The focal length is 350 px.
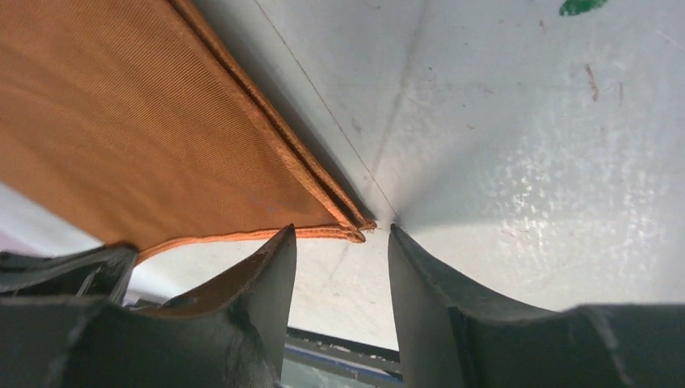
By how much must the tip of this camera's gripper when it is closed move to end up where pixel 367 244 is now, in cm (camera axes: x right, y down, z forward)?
(1.2, 0.7, 1.8)

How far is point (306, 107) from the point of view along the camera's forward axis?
112 millimetres

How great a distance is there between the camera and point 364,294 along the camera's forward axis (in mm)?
219

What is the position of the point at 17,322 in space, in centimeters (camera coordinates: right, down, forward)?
(-3.0, 1.2, 3.2)

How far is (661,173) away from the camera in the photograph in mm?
87

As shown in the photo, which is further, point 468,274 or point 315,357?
point 315,357

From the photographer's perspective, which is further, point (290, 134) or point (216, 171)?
point (216, 171)

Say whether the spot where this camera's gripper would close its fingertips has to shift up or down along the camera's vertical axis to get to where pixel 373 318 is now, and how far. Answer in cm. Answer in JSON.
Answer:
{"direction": "down", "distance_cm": 7.1}

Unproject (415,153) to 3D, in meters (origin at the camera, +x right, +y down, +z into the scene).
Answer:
(0.022, -0.013, 0.111)

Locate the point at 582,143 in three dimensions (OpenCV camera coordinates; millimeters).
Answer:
(60, -13, 88)

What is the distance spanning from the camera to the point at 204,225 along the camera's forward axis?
212 mm

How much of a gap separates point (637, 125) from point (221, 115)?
0.403 feet

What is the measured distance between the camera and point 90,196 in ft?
0.787

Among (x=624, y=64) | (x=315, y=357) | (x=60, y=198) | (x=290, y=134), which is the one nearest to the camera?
(x=624, y=64)

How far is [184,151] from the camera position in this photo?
0.506 ft

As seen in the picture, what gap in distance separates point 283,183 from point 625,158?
4.49 inches

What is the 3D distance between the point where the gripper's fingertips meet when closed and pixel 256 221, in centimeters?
5.7

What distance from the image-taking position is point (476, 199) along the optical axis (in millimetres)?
117

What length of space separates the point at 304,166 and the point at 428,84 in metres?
0.057

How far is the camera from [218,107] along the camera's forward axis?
0.405 feet

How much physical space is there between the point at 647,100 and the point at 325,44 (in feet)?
0.247

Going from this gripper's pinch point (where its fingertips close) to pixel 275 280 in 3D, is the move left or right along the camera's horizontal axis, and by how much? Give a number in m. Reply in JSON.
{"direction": "left", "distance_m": 0.019}

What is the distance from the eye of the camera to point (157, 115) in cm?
14.0

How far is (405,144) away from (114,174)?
178 millimetres

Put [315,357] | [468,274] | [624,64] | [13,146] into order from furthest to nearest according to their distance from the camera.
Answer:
1. [315,357]
2. [13,146]
3. [468,274]
4. [624,64]

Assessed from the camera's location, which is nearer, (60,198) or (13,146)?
(13,146)

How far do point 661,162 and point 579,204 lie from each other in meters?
0.023
